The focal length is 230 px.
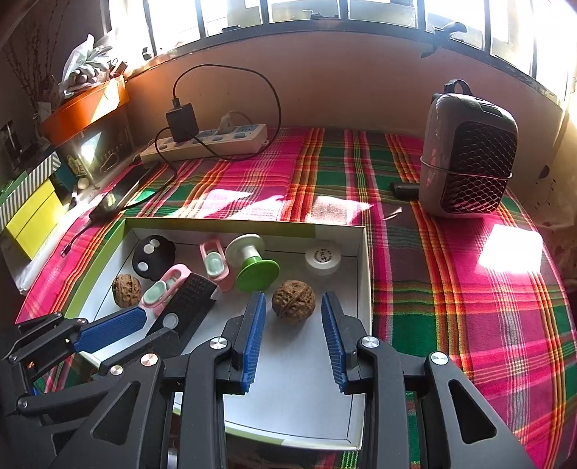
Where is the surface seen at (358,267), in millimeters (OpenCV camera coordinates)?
(55, 26, 178)

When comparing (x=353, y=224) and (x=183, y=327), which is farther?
(x=353, y=224)

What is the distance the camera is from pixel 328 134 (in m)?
0.389

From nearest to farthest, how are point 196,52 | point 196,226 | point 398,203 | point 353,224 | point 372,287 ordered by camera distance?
point 372,287
point 196,226
point 353,224
point 398,203
point 196,52

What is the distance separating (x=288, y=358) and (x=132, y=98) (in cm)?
65.2

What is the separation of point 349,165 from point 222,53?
0.339 metres

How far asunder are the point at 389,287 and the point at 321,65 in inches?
14.98

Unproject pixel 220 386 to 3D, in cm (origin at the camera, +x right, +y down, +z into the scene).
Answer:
(-2.3, 5.1, 6.4)

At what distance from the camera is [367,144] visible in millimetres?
354

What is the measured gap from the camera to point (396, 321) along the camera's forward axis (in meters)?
0.148

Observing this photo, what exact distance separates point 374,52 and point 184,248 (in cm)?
41.6

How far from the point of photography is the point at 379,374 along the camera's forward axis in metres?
0.060

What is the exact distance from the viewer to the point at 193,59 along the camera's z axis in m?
0.354

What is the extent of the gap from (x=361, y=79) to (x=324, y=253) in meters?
0.348

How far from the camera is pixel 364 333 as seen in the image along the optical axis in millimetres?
85

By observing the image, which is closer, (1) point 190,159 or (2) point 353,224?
(2) point 353,224

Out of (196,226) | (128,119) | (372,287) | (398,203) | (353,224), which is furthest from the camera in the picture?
(128,119)

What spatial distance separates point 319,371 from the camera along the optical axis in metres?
0.130

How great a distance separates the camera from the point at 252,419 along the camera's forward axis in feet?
0.360

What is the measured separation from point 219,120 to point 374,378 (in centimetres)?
51.9

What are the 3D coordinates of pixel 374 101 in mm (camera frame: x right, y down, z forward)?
(157, -245, 356)

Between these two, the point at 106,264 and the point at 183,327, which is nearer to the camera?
the point at 183,327

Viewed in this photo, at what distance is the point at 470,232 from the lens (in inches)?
7.84
